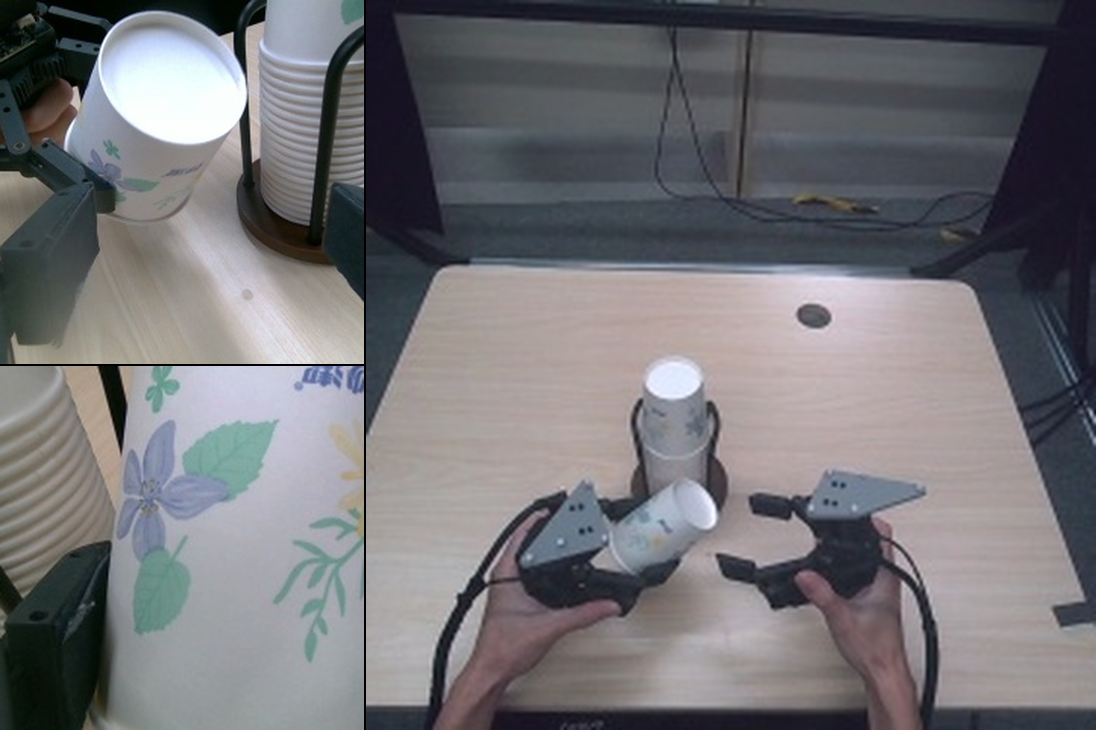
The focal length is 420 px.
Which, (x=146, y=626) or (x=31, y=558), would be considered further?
(x=31, y=558)

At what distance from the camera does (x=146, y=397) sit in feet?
0.223

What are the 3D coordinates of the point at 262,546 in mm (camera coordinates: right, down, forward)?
(11, 0, 57)

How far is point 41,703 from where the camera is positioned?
0.066m

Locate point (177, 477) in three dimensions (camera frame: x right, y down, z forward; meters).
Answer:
(-0.001, -0.010, 0.062)

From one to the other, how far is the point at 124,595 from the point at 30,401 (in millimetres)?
77

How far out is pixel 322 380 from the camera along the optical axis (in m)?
0.059

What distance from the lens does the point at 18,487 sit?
0.121 meters

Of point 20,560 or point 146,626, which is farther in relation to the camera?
point 20,560

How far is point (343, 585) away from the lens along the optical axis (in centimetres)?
5.8

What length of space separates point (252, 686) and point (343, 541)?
0.94 inches

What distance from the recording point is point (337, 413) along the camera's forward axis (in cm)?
6.0

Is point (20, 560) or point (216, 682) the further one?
point (20, 560)

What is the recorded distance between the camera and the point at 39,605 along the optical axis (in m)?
0.068

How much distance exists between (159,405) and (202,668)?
0.040 m

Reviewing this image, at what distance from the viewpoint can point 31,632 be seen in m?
0.063

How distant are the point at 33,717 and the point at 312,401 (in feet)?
0.210

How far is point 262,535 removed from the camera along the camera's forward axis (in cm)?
5.7

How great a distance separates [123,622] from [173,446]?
0.093ft

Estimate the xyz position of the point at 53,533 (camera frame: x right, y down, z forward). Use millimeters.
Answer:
(-41, -5, 137)

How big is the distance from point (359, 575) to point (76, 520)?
0.104 meters
